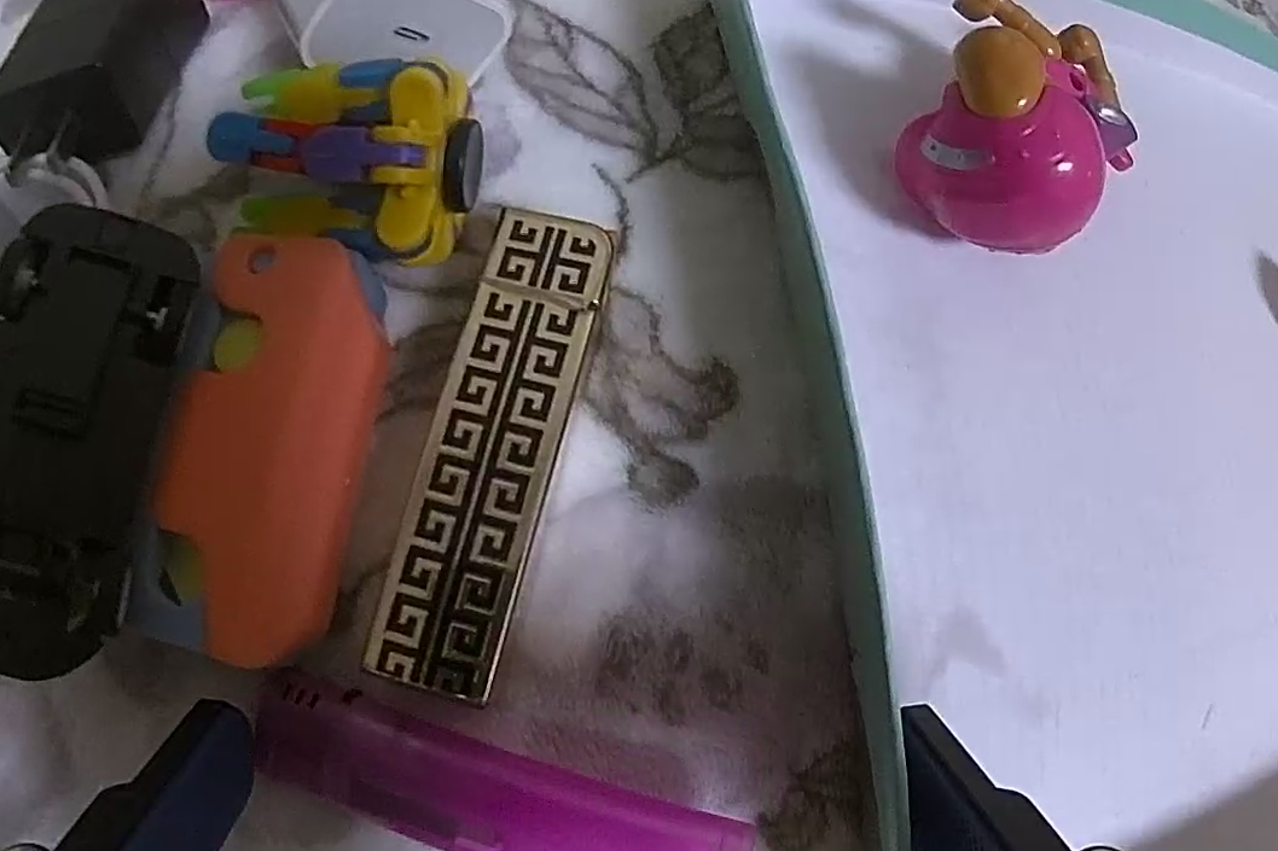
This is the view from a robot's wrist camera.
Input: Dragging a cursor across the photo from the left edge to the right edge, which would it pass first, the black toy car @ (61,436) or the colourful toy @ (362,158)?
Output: The black toy car.
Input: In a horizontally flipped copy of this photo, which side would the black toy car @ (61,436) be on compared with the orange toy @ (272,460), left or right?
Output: Right.
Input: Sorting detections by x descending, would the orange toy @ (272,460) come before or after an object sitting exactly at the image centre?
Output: After.
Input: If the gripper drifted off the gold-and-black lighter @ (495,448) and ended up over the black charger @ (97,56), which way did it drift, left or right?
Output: Left.
